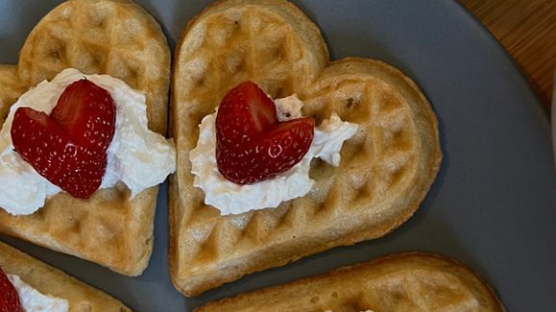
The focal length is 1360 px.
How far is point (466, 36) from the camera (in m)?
0.418
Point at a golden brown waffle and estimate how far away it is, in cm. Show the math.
Pixel: (323, 91)
Edge pixels: (291, 5), (294, 258)
Size in the image = √((294 − 291)² + (258 − 5)²) = 253 px
Real size ≈ 8.0 cm
Distance = focal length × real size ÷ size in the image = 1360 × 8.0 ÷ 253 = 43.0 cm
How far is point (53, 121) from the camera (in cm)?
42.1
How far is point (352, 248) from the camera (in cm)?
42.8
